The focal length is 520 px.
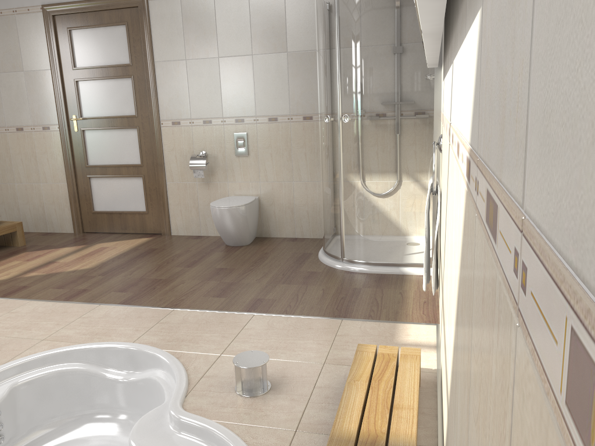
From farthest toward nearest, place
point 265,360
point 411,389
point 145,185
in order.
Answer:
point 145,185, point 265,360, point 411,389

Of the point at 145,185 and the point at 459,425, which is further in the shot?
the point at 145,185

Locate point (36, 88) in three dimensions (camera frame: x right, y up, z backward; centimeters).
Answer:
(-247, 127, -488)

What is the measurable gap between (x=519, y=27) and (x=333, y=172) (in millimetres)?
3288

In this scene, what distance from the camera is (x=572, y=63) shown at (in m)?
0.18

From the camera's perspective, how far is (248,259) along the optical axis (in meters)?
3.98

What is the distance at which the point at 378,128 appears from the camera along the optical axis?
332cm

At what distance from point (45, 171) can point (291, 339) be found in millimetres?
3656

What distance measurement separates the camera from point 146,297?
3250mm

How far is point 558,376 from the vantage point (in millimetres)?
199

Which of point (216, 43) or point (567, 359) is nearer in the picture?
point (567, 359)

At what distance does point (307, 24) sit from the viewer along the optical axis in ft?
13.6

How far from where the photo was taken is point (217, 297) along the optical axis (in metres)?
3.20

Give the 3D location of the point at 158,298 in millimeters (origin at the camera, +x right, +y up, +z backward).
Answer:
(-868, -472, -3229)

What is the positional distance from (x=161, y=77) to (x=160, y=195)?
1.06m

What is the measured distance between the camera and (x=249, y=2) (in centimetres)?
421

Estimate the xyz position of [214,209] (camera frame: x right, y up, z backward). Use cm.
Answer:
(-67, 11, -416)

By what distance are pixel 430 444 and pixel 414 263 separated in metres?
1.82

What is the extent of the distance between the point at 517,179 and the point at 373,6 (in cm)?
317

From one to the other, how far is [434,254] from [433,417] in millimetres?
1055

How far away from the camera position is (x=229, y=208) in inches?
162

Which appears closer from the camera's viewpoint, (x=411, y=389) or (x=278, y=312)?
(x=411, y=389)

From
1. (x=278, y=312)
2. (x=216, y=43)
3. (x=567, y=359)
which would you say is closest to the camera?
(x=567, y=359)
